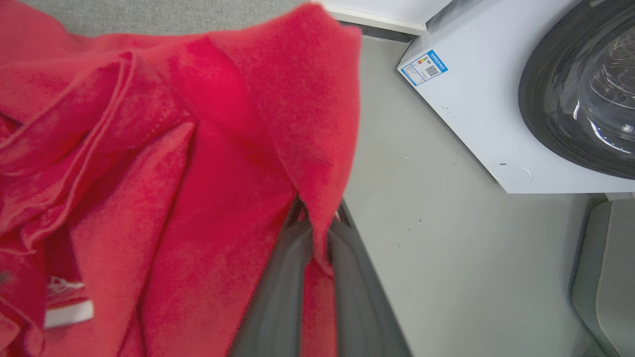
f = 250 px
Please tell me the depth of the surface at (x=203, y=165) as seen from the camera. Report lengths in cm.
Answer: 14.2cm
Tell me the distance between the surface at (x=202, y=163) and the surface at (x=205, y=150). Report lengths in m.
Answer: 0.008m
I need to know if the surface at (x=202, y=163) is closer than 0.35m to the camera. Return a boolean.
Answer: true
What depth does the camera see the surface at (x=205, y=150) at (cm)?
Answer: 14.3cm
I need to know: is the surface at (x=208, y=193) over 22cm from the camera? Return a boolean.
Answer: false
